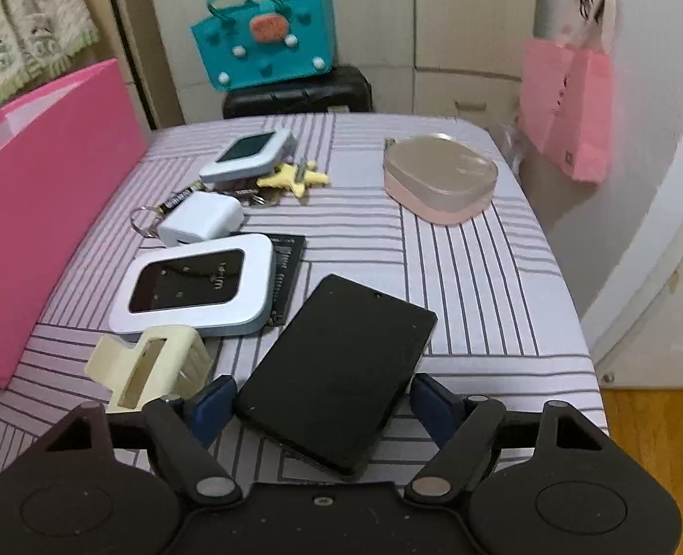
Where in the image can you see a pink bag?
<568, 112>
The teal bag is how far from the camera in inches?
28.2
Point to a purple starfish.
Not found.
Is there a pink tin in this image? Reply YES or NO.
YES.
